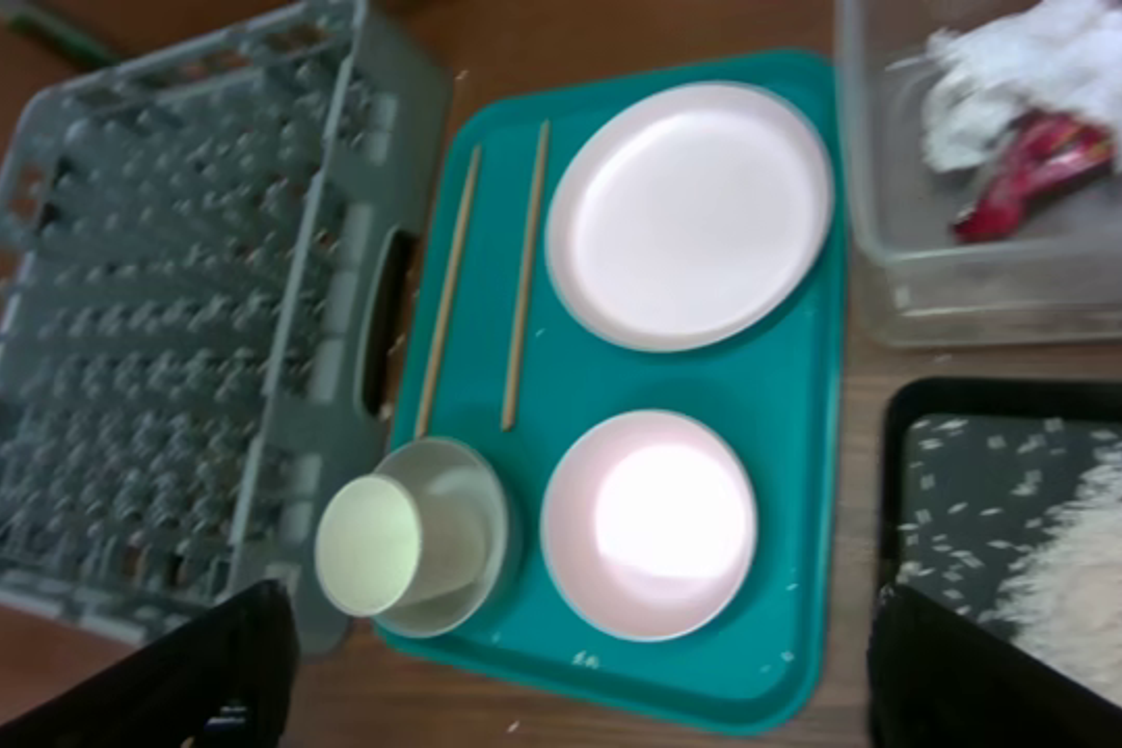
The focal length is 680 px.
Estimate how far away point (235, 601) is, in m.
0.083
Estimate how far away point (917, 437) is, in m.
0.355
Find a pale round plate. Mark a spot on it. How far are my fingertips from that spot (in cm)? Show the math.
Where the fingertips would meet: pixel (578, 618), depth ≈ 9.5 cm
Pale round plate: pixel (695, 196), depth ≈ 44.5 cm
Forward = object depth − fingertip depth = 44.5 − 9.5 = 35.0 cm
Right of the fingertips ≈ 7.6 cm
Down from the fingertips ≈ -15.0 cm
Total distance = √(forward² + right² + down²) = √(35.0² + 7.6² + (-15.0)²) = 38.8 cm
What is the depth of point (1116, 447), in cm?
31.7
